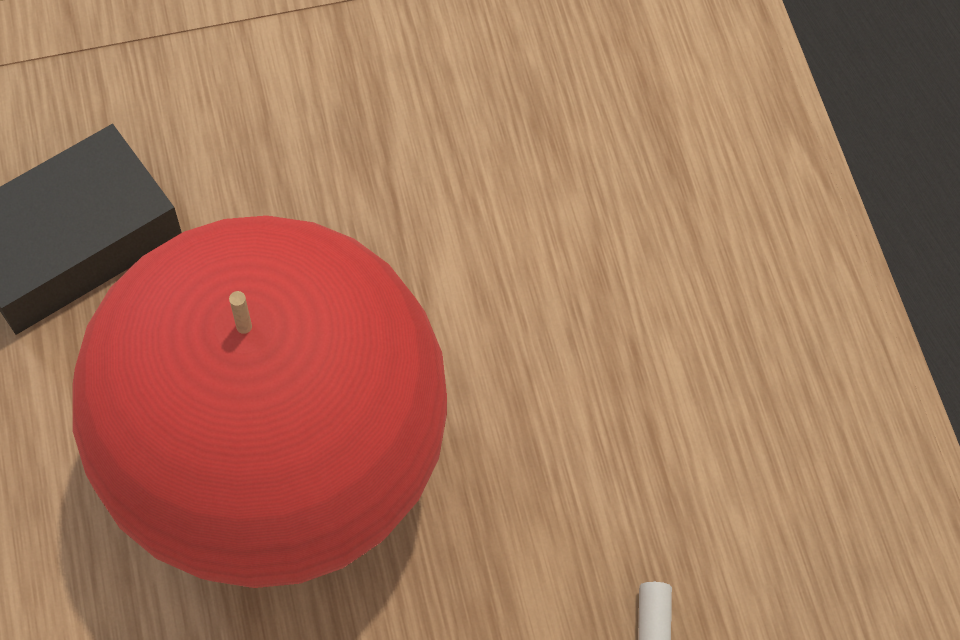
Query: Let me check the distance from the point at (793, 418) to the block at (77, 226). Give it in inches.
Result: 5.8
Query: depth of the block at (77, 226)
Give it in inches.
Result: 12.9
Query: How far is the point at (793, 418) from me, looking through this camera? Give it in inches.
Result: 12.9
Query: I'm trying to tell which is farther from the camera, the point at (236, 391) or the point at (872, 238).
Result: point at (872, 238)
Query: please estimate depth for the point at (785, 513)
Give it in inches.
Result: 12.5
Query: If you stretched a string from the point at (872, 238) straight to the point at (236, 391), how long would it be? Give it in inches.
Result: 5.8
